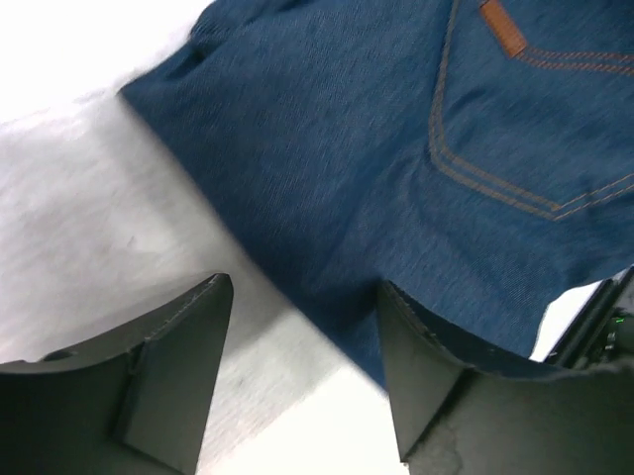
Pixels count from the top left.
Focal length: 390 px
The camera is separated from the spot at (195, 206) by 14.0 centimetres.
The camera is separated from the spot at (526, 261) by 21.4 centimetres.
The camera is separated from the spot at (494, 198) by 20.0 centimetres.
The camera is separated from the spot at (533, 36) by 20.0 centimetres.
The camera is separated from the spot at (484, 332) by 20.9 centimetres.
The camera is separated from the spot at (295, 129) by 14.6 centimetres.
